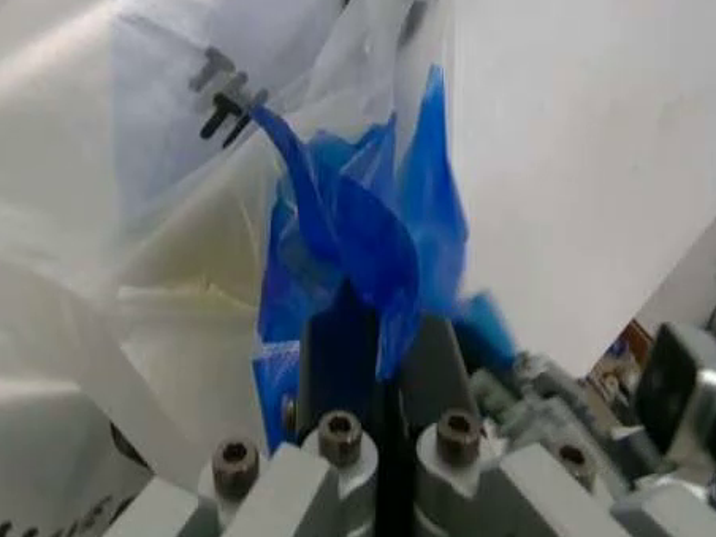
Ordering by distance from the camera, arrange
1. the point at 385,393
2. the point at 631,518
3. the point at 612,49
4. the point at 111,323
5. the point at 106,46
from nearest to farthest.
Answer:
1. the point at 631,518
2. the point at 385,393
3. the point at 106,46
4. the point at 111,323
5. the point at 612,49

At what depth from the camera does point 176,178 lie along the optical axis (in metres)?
0.229

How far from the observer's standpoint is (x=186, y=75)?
22.0 centimetres

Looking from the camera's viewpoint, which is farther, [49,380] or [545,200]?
[545,200]

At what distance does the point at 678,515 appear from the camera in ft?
0.238

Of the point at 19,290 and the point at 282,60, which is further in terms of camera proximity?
the point at 282,60

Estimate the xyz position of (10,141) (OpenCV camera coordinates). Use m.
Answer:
(-0.139, -0.038, 0.196)

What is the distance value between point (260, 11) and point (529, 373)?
0.606 ft

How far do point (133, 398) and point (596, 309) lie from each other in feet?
1.620

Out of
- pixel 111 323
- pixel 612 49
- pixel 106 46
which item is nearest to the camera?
pixel 106 46

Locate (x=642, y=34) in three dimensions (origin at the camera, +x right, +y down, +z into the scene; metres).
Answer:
(0.211, -0.131, 0.405)

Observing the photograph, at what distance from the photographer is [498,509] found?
0.075m

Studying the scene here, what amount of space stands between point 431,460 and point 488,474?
0.011 meters

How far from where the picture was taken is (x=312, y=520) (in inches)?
2.79

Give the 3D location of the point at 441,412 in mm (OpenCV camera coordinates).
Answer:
(15, 20, 95)

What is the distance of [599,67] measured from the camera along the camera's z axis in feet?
1.316

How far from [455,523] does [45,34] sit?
0.206 metres

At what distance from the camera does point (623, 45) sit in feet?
1.314

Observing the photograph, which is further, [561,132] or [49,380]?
[561,132]

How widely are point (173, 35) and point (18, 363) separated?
0.129 metres

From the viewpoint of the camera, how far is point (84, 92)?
20.4 cm

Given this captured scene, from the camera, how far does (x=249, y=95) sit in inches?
9.31

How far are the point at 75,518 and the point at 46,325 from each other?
0.101 meters
